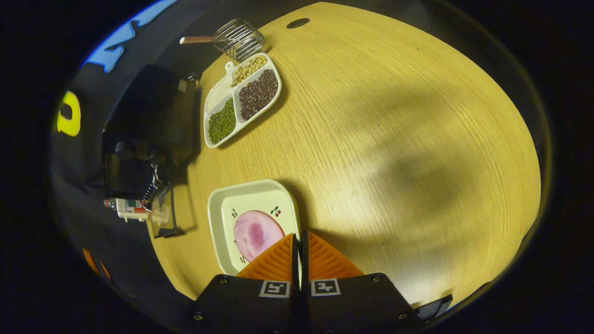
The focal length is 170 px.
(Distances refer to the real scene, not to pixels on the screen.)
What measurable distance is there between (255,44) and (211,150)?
22.5cm

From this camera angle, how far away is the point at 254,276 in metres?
0.07

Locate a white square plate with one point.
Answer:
[225, 209]

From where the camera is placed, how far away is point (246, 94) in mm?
205

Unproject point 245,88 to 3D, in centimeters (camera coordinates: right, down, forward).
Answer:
(-7.6, -13.0, 21.0)

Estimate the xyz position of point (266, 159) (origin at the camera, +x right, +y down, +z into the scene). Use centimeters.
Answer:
(-3.4, -1.0, 18.3)

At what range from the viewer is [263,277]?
72 millimetres

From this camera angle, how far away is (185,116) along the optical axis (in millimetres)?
264

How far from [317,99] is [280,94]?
55 mm

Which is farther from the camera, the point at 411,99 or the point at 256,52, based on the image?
the point at 256,52

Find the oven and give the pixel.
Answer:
(142, 115)

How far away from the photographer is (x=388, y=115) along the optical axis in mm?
124

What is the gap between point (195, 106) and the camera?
1.063ft

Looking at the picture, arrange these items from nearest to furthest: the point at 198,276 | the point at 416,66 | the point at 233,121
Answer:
the point at 416,66, the point at 233,121, the point at 198,276

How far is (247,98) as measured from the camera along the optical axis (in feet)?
0.66

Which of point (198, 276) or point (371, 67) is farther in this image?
point (198, 276)

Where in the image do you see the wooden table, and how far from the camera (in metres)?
[390, 131], 0.123 metres

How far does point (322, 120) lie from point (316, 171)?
5.7 cm

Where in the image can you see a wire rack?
(238, 37)

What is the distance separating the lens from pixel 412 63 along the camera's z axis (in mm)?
111

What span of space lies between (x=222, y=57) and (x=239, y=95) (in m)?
0.28
